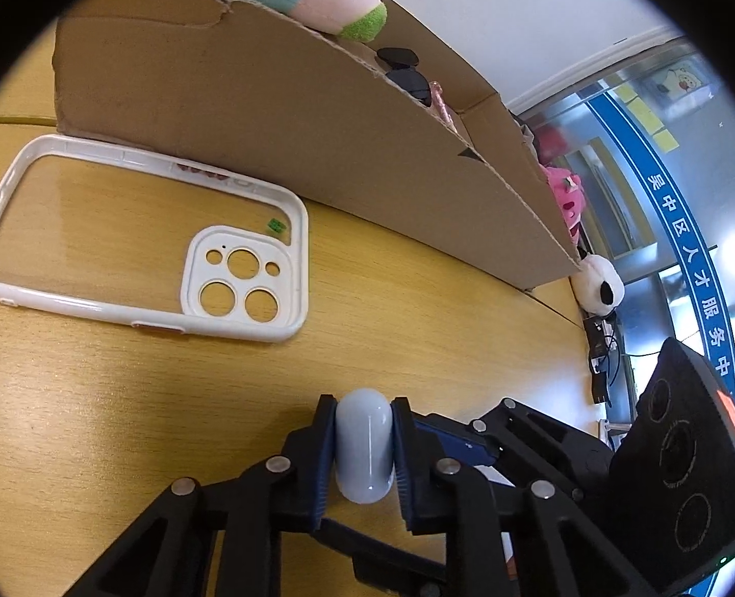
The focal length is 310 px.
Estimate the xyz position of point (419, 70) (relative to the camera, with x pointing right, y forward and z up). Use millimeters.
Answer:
(75, 364, 333)

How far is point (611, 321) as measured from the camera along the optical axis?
1.928ft

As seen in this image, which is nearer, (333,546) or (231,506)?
(231,506)

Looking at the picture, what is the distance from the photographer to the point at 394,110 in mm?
96

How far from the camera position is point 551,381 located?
1.066ft

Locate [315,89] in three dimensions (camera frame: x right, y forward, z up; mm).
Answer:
(-17, 85, 69)

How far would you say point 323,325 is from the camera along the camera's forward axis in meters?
0.14

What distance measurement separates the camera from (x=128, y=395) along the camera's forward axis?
0.257 feet

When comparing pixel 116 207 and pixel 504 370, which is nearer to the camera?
pixel 116 207

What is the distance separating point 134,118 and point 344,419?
0.14 meters

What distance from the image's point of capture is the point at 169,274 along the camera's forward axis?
0.332 ft

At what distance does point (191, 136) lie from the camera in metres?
0.10

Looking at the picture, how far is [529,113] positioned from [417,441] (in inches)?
44.60

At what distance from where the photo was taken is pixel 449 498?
0.221ft

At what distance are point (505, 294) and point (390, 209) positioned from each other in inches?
7.33

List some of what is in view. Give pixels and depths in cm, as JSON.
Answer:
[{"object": "wooden table", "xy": [106, 428], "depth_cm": 6.9}]

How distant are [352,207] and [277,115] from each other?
0.240ft
